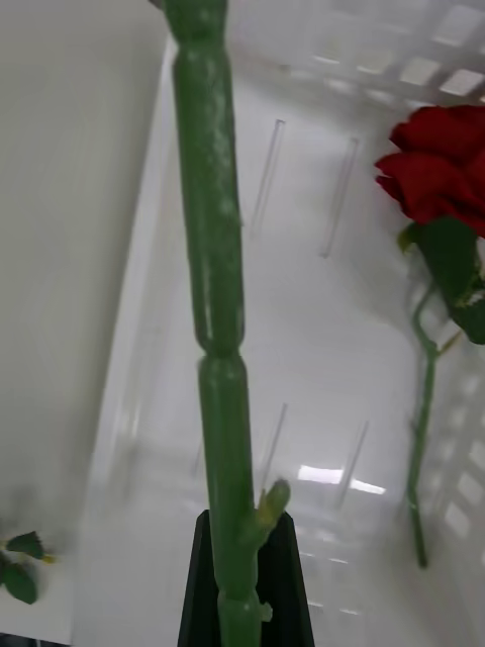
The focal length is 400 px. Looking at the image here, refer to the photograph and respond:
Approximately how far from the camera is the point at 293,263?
259 mm

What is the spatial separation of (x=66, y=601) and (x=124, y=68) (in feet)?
1.31

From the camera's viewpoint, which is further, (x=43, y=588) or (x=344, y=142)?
(x=43, y=588)

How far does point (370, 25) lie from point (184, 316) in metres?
0.19

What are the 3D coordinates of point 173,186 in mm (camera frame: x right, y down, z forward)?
(-39, -85, 244)

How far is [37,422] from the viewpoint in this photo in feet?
0.95

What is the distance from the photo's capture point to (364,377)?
0.27 m

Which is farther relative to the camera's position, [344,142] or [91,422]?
[91,422]

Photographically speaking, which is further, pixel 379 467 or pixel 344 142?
pixel 379 467

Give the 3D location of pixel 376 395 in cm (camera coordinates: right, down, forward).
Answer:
(9.7, 4.9, 27.7)

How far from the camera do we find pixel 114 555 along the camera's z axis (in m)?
0.25

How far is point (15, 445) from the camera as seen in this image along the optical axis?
29.4 cm

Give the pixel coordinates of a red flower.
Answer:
(210, 254)

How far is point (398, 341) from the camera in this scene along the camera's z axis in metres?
0.27

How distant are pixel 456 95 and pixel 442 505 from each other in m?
0.27

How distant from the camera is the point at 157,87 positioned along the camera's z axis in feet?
0.80

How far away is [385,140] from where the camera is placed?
24.4 centimetres

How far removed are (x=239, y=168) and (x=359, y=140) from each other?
0.248 ft
